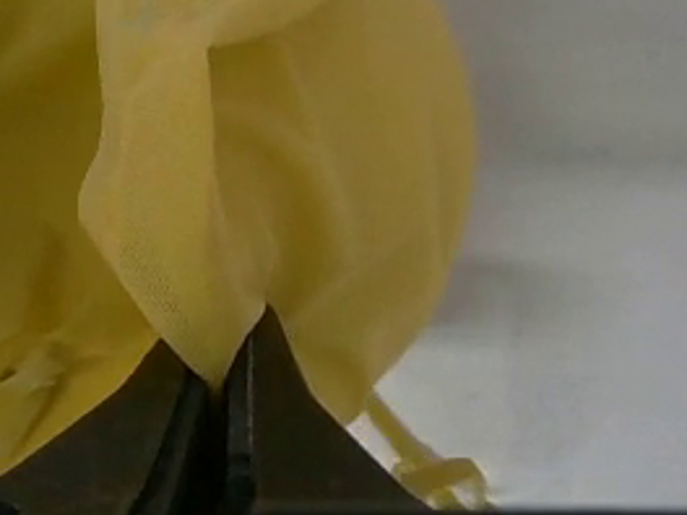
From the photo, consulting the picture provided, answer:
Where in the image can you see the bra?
(217, 146)

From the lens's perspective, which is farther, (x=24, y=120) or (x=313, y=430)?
(x=24, y=120)

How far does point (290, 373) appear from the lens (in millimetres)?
115

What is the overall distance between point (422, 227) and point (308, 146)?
5.2 centimetres

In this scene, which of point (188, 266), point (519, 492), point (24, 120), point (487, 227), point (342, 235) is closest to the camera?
point (188, 266)

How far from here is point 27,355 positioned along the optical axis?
24.0cm

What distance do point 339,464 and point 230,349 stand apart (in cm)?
3.7

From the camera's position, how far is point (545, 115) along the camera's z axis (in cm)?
24.9

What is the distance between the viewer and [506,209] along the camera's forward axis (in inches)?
10.09

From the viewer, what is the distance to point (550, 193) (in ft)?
0.83

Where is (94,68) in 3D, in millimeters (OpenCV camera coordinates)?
(-57, -44, 230)

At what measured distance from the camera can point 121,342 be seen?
9.41 inches

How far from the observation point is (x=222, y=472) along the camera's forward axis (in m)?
0.09

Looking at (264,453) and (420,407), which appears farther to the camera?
(420,407)

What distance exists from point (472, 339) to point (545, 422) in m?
0.03

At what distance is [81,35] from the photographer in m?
0.23

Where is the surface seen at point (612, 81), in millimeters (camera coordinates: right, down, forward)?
(63, -42, 245)
